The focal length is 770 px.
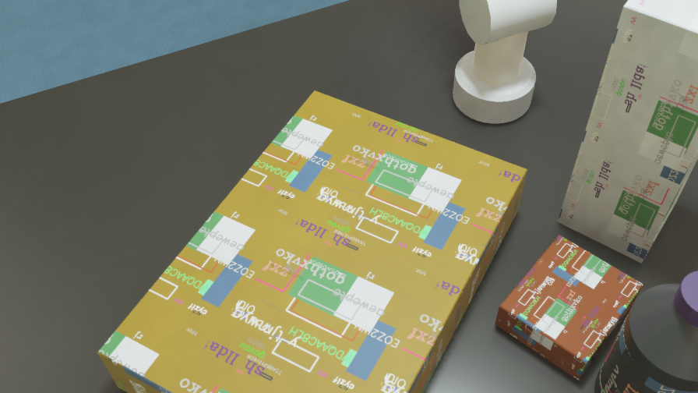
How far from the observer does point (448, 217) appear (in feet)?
1.83

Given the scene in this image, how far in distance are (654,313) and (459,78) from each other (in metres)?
0.30

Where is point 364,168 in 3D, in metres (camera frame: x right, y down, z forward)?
(0.012, -0.022, 0.590)

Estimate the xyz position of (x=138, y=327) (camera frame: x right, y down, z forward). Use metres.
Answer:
(-0.140, 0.086, 0.508)

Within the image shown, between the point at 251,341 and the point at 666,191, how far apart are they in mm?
301

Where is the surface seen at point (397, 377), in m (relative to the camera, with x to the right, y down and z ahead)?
(0.031, 0.114, 0.480)

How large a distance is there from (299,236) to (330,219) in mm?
27

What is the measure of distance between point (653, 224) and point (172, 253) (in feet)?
1.20

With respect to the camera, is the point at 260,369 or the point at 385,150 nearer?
the point at 260,369

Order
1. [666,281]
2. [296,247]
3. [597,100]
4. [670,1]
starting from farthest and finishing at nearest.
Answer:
[666,281] → [296,247] → [597,100] → [670,1]

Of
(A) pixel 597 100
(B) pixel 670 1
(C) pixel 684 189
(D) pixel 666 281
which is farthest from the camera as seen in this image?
(C) pixel 684 189

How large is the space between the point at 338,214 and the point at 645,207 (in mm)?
221

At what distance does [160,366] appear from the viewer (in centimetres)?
49.0

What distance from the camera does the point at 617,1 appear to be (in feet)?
2.61

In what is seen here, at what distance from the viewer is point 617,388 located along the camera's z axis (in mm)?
485

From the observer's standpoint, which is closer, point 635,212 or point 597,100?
point 597,100

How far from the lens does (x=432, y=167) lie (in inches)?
23.19

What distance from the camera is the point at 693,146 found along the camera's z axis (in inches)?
19.30

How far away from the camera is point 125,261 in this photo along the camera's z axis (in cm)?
60.6

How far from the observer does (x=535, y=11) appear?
1.995 ft

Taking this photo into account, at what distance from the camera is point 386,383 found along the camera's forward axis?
478 mm

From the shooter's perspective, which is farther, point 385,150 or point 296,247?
point 385,150

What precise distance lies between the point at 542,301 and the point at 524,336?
0.092 ft
